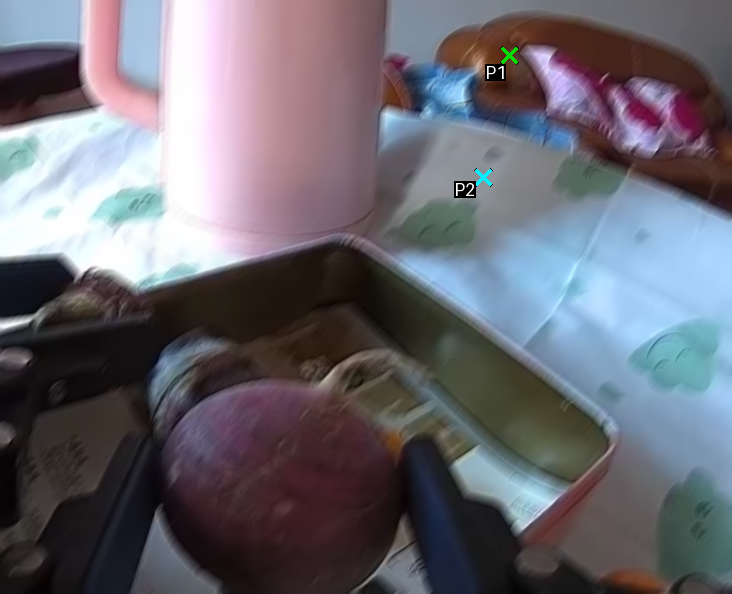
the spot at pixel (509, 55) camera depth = 90.5 inches.
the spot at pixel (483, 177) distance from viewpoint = 15.1 inches.
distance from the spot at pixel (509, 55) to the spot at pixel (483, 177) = 87.2 inches.
